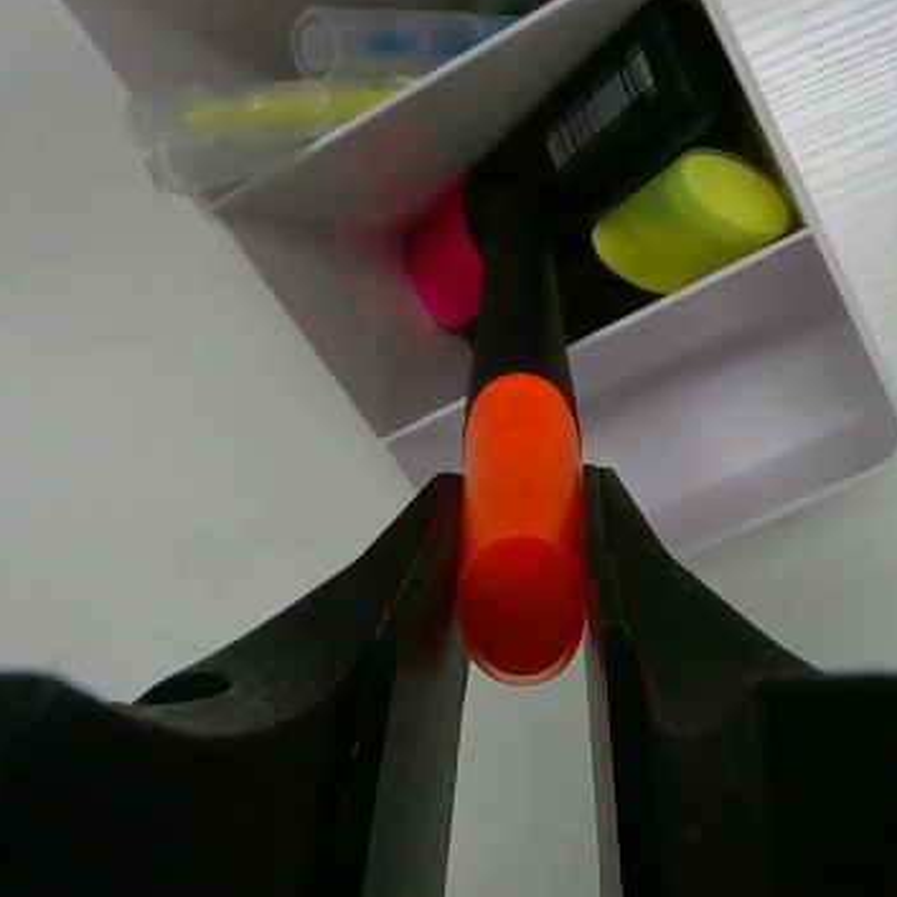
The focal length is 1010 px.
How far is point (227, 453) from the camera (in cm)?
30.7
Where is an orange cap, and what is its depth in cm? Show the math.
Position in the image: (522, 611)
Opposite edges: (463, 528), (580, 528)
Span in the image = 580 - 463 = 117 px
Real span ≈ 1.4 cm
Depth = focal length * real span / span in the image = 1010 * 1.4 / 117 = 12.1 cm
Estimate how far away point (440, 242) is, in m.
0.238
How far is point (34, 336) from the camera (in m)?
0.320
